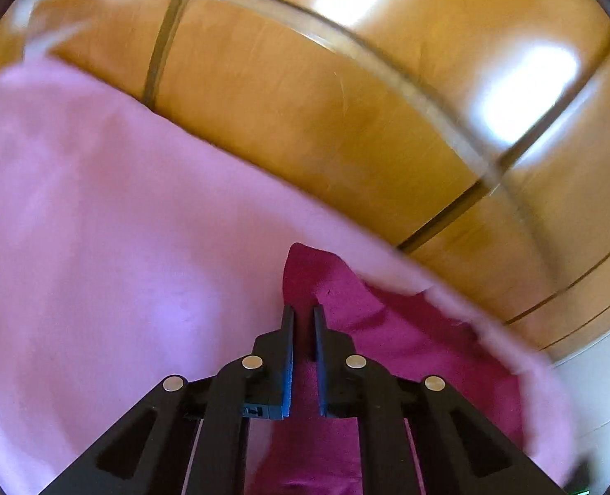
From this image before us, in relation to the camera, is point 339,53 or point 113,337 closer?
point 113,337

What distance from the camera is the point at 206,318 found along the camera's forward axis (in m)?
0.130

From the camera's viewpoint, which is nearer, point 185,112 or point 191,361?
point 191,361

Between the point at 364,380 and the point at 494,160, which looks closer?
the point at 364,380

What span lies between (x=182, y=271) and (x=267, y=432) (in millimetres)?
105

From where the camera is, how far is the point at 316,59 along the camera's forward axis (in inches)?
7.17

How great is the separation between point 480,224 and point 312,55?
0.279m

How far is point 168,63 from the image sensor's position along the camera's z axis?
0.188 m

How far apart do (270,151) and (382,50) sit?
0.156 meters

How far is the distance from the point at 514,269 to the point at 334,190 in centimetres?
33.3

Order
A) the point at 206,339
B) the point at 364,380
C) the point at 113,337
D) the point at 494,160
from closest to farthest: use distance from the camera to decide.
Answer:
1. the point at 364,380
2. the point at 113,337
3. the point at 206,339
4. the point at 494,160

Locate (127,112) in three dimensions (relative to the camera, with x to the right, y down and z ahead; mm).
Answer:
(-188, -143, 190)

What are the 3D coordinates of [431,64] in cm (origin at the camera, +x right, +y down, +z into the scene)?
(11.4, -16.5, 16.3)

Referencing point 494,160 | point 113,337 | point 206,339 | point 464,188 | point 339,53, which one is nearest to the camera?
point 113,337

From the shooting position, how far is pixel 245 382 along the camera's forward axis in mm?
68

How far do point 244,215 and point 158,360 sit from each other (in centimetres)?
13.2

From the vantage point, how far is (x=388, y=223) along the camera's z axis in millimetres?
302

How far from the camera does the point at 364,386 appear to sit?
2.60 inches

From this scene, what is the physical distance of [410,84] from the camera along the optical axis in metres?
0.183

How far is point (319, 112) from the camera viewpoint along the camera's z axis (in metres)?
0.221

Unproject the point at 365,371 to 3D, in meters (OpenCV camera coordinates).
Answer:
(0.019, 0.040, 0.073)

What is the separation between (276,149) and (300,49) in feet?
0.362

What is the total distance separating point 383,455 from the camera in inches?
1.61
